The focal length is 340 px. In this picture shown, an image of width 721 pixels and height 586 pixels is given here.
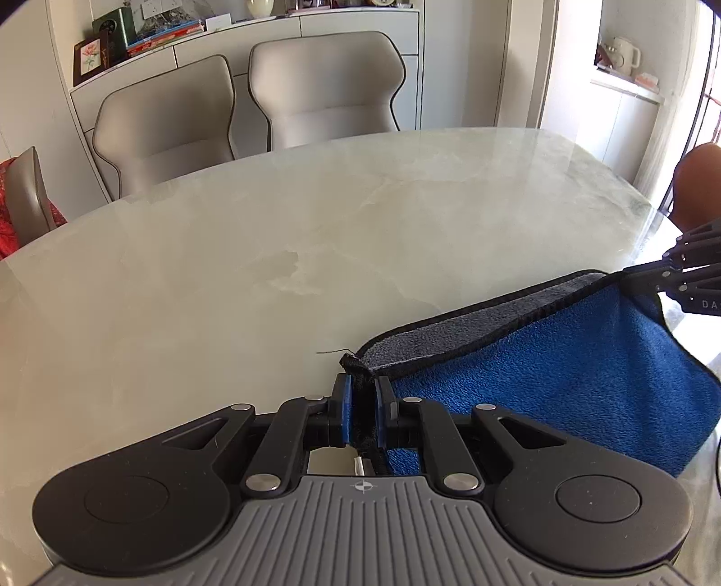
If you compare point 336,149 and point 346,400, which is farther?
point 336,149

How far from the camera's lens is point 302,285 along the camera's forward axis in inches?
10.87

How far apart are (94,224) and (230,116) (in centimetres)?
57.2

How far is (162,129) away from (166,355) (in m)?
0.871

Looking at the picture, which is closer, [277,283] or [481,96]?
[277,283]

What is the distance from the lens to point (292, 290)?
0.894 feet

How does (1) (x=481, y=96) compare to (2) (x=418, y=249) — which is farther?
(1) (x=481, y=96)

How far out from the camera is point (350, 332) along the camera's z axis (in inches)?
9.64

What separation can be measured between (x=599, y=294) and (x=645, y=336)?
60mm

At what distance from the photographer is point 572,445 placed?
0.216 ft

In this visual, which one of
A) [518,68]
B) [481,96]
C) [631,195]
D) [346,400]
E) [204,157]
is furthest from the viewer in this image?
[481,96]

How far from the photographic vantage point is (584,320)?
0.232 metres

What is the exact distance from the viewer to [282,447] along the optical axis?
73 millimetres

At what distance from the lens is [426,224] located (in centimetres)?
32.4

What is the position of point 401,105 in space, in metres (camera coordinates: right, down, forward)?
(0.146, -0.762, 1.125)

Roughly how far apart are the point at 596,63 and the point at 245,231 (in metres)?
1.974

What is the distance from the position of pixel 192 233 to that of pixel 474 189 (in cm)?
32.7

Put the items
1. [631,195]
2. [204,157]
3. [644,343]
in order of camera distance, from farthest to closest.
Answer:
1. [204,157]
2. [631,195]
3. [644,343]

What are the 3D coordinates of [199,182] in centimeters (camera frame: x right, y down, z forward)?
(-22.7, -16.9, 40.6)

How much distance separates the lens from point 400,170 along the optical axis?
0.397 metres

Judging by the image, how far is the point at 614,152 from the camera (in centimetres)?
139.1

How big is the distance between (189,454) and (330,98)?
3.437 ft

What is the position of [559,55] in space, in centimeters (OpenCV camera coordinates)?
(70.5, -89.7, 80.5)
